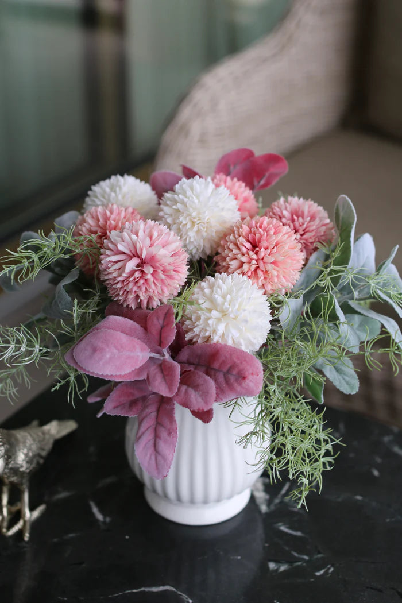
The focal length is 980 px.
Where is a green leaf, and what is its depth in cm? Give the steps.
Pixel: (343, 233)
Edge pixels: (335, 285), (347, 197)
Apparent span = √((347 − 335)² + (285 − 197)²) = 89 px
Real span ≈ 6.0 cm
Depth = focal length × real span ÷ apparent span = 980 × 6.0 ÷ 89 = 66.1 cm
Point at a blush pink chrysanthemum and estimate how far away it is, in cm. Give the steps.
Pixel: (143, 265)
Edge pixels: (104, 281), (182, 247)
Apparent span = √((182 − 104)² + (281 − 247)²) = 85 px
Real span ≈ 5.3 cm
Depth = focal length × real span ÷ apparent span = 980 × 5.3 ÷ 85 = 61.1 cm
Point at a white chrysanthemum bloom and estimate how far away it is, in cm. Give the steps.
Pixel: (228, 312)
Edge pixels: (186, 306), (270, 319)
Apparent span = √((270 − 186)² + (319 − 306)²) = 85 px
Real span ≈ 5.2 cm
Depth = focal length × real span ÷ apparent span = 980 × 5.2 ÷ 85 = 60.0 cm
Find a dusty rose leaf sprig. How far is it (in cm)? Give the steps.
Pixel: (159, 377)
Edge pixels: (74, 344), (254, 395)
Apparent span = √((254 − 74)² + (395 − 344)²) = 187 px
Real span ≈ 11.4 cm
Depth = focal length × real span ÷ apparent span = 980 × 11.4 ÷ 187 = 59.7 cm
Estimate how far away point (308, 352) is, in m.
0.638
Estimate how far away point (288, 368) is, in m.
0.640
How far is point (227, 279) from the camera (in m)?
0.607
